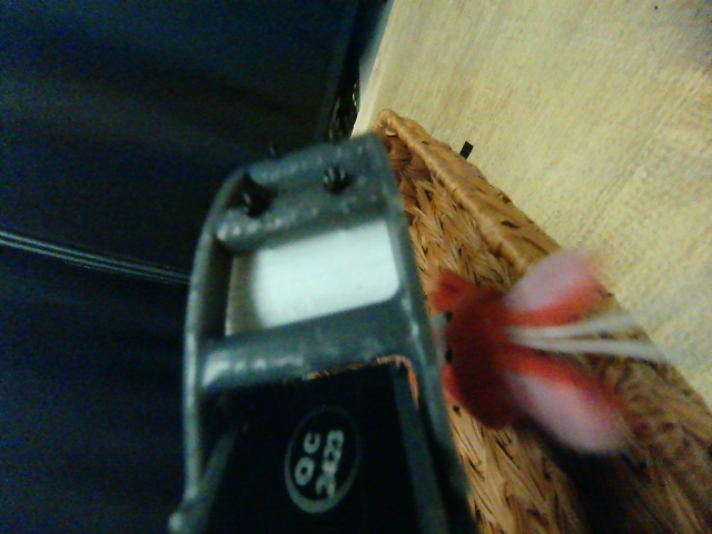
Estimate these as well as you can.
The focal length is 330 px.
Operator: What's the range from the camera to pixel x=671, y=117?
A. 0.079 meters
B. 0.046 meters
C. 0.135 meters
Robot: C
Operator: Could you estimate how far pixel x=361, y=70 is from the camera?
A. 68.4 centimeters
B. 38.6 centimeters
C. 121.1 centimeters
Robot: A
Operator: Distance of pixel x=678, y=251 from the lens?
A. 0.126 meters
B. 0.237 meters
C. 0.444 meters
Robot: A
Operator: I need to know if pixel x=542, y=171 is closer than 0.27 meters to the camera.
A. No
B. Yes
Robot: B
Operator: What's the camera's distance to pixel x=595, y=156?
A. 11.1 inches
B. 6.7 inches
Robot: B
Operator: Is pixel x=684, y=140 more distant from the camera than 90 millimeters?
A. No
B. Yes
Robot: B
